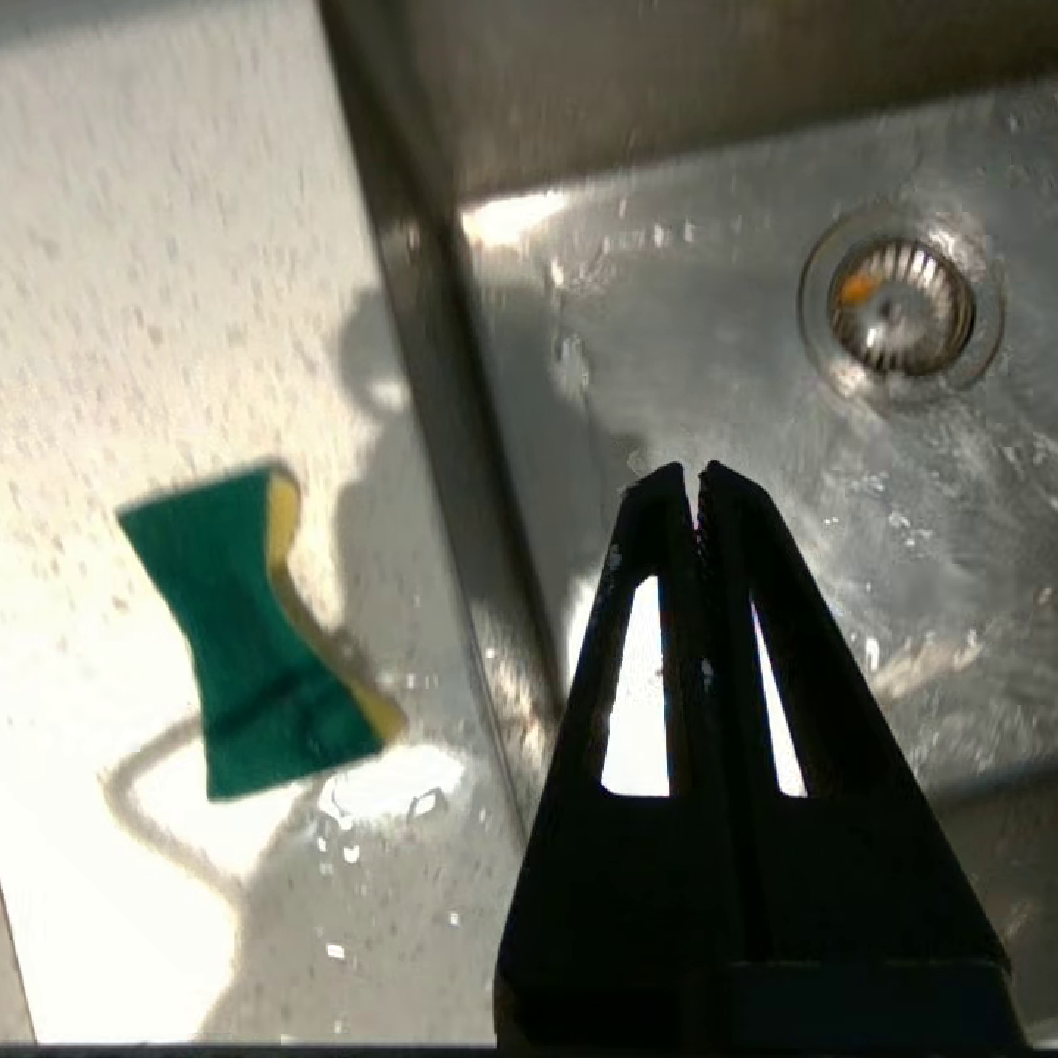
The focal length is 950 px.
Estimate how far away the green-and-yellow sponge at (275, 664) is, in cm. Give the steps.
Physical size ≈ 9.5 cm
Opposite edges: (214, 477), (312, 776)
Size in the image = √((312 - 214)² + (776 - 477)²) = 315 px
Depth = focal length × physical size / size in the image = 950 × 9.5 / 315 = 28.7 cm
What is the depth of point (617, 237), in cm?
53.3
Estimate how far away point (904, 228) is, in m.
0.54
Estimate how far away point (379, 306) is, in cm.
29.8
